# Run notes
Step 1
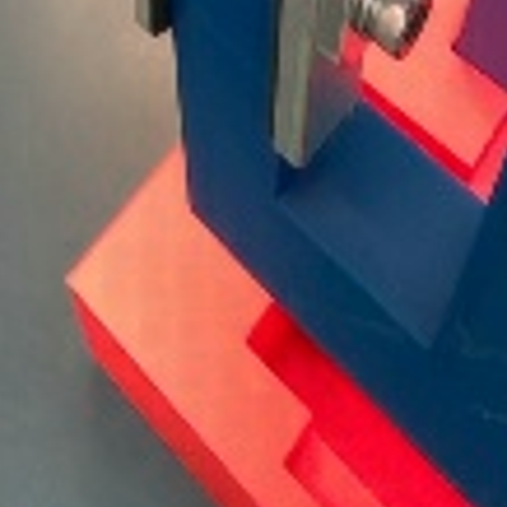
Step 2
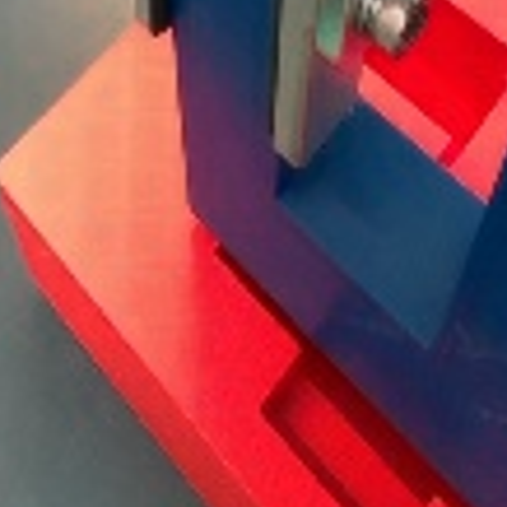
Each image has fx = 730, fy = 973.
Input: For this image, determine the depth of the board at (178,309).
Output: Approx. 19 centimetres.
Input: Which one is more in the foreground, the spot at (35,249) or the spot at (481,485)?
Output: The spot at (481,485).
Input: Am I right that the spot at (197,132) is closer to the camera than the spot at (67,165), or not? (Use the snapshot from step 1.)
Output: Yep.
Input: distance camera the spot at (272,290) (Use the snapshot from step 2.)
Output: Approx. 19 centimetres.
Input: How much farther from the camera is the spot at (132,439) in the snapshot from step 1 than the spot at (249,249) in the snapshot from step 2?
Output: 12 centimetres.
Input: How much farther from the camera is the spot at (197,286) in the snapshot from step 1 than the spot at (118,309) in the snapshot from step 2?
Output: 8 centimetres.
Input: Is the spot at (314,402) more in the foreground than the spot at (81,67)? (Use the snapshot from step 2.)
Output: Yep.
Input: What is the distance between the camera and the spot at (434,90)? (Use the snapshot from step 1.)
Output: Approx. 31 centimetres.
